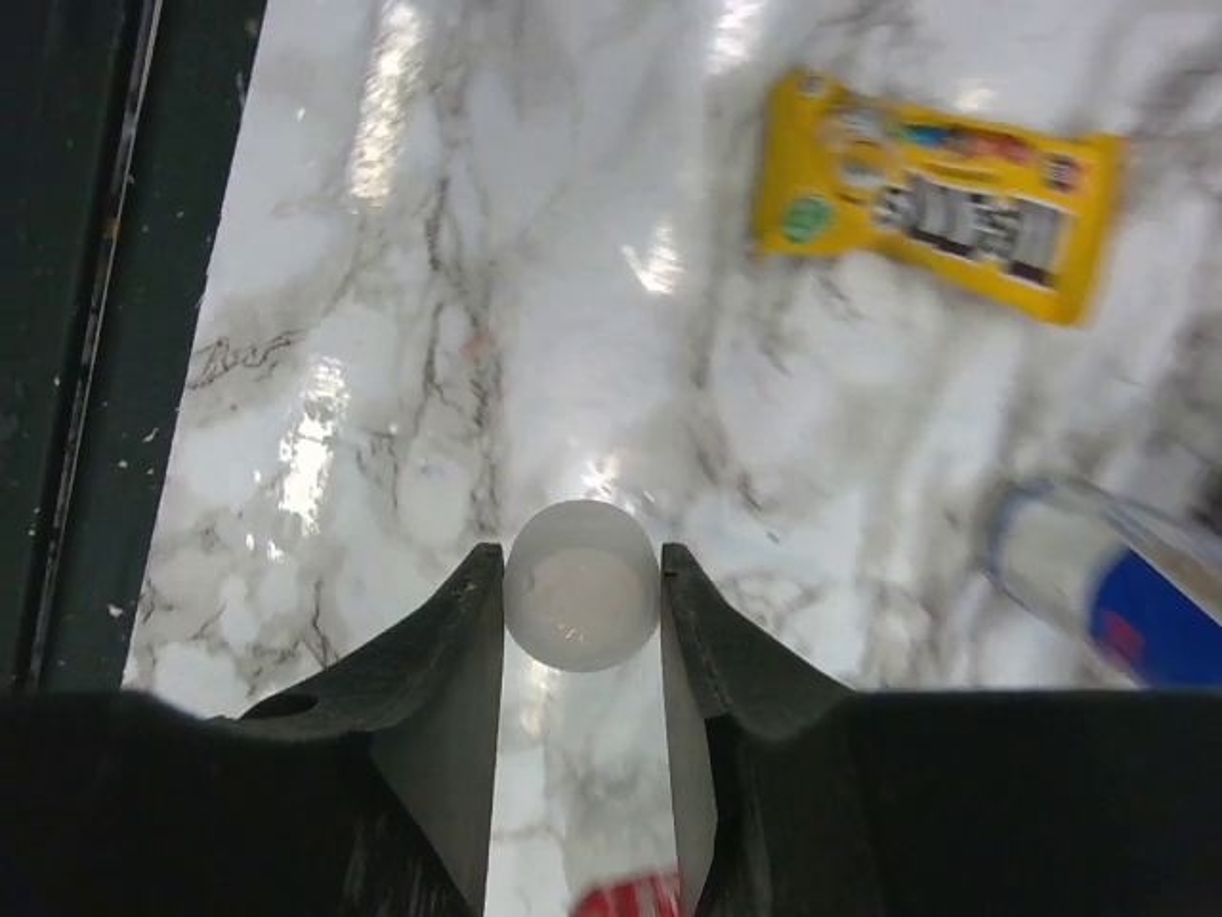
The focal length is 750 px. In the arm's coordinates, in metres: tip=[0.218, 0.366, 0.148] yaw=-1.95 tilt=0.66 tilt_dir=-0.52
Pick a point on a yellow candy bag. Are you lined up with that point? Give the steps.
Yellow candy bag: at (1003, 209)
Going straight down, the gripper lands at: (585, 561)
Gap right in the picture ≈ 0.144 m
Gap up in the picture ≈ 0.078 m
Picture right, in the arm's axes = (cos(yaw), sin(yaw)) = (cos(-1.95), sin(-1.95)) = (-0.370, -0.929)
Picture up, in the arm's axes = (-sin(yaw), cos(yaw)) = (0.929, -0.370)
Move = gap right × picture right + gap up × picture up = 0.144 × (-0.370, -0.929) + 0.078 × (0.929, -0.370) = (0.019, -0.163) m
Goal = tip + move = (0.218, 0.366) + (0.019, -0.163) = (0.237, 0.203) m
Distance to move = √(0.019² + (-0.163)²) = 0.164 m
Lined up (within 0.02 m)? 0.164 ≥ 0.02, so no
